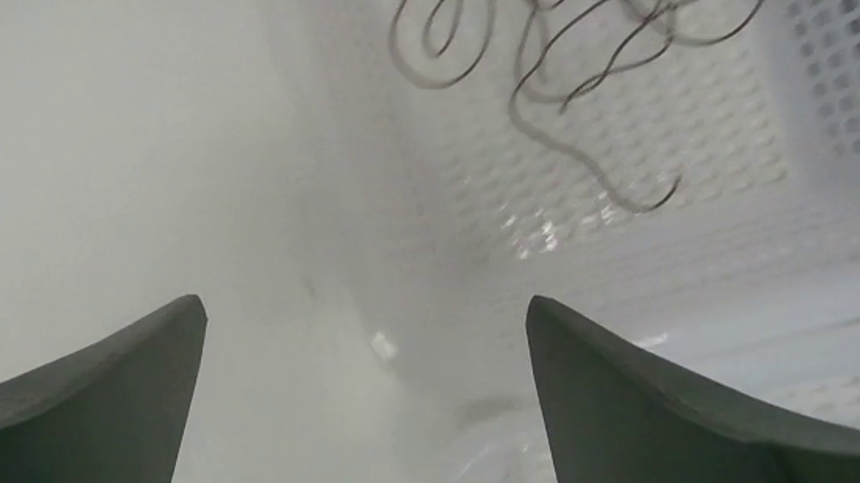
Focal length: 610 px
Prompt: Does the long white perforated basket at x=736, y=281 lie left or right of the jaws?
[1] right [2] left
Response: [1] right

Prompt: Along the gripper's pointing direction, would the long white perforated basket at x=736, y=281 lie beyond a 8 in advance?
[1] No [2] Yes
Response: [1] No

